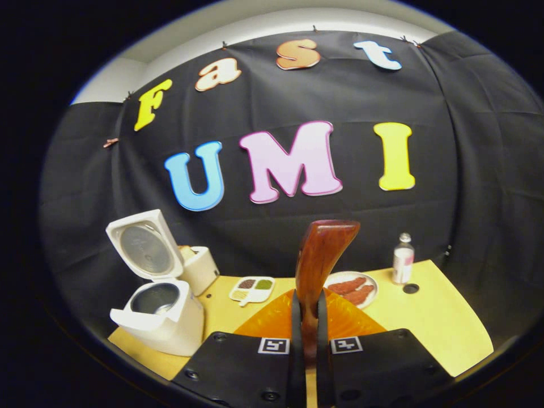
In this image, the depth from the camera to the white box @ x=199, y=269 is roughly 65.3 centimetres.
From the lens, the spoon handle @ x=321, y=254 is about 9.7 centimetres away.
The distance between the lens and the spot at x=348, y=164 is 60.8 centimetres.
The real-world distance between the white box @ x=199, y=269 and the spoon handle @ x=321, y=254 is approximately 69.7 centimetres.
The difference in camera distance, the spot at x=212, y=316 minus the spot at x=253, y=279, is -19.0 centimetres.
